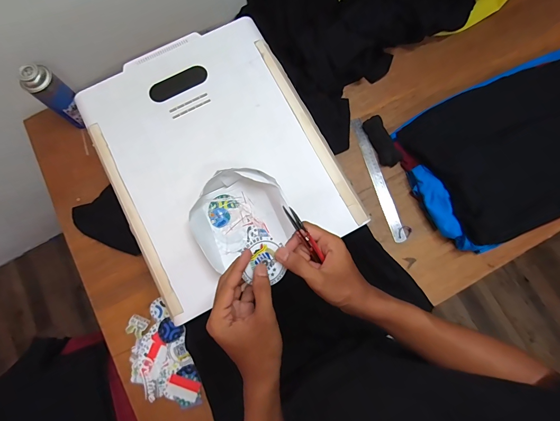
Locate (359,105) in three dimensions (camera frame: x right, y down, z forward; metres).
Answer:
(0.206, -0.274, 0.795)

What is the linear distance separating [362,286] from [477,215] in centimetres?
43.5

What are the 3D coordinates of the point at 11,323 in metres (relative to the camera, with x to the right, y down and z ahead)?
(-1.272, 0.532, 1.443)

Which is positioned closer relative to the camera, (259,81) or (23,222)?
(259,81)

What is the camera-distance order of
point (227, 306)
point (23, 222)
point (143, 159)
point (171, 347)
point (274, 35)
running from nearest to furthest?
point (227, 306), point (143, 159), point (171, 347), point (274, 35), point (23, 222)

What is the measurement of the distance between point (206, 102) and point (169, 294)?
374mm

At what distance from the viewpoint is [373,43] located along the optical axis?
0.748 metres

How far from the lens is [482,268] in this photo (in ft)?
2.311

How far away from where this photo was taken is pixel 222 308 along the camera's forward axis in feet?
1.129

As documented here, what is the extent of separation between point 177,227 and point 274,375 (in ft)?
1.072

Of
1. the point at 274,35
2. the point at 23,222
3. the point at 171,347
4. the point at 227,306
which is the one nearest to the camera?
the point at 227,306

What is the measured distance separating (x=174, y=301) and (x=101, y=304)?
261 millimetres

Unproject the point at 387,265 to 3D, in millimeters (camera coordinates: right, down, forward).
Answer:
(238, 122, 673)

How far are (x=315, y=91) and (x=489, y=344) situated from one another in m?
0.623

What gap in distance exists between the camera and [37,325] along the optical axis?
4.643ft

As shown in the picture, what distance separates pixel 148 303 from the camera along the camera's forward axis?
0.697 meters

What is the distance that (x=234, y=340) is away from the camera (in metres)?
0.336

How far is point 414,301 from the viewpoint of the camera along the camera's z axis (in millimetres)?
677

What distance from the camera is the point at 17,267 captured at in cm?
148.5

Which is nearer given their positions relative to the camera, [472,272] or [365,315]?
[365,315]

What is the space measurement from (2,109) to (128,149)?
83.8 centimetres

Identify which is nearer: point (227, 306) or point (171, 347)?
point (227, 306)

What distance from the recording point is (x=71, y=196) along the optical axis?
2.432ft
